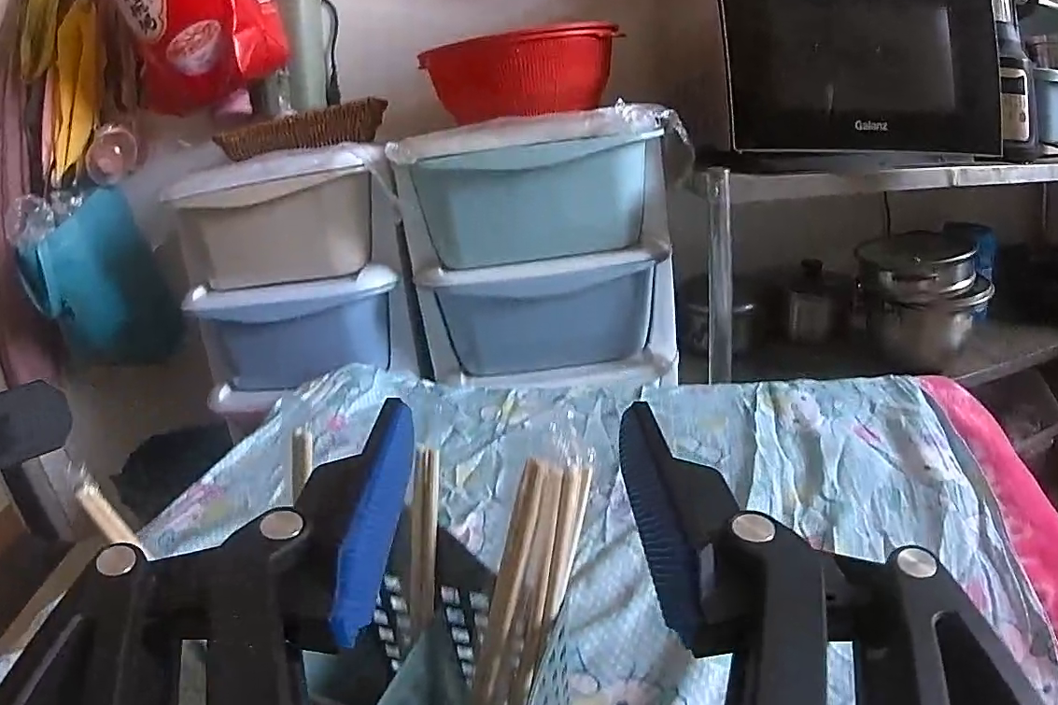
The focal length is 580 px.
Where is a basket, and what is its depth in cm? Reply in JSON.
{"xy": [533, 72], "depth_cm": 68.6}
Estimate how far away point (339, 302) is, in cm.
74.3
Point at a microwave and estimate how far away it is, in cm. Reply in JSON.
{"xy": [793, 55], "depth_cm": 61.3}
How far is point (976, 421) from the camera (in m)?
0.414
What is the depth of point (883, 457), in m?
0.406
